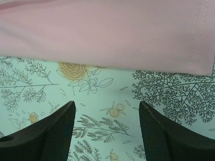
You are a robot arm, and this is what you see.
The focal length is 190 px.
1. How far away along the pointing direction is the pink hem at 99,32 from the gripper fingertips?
87mm.
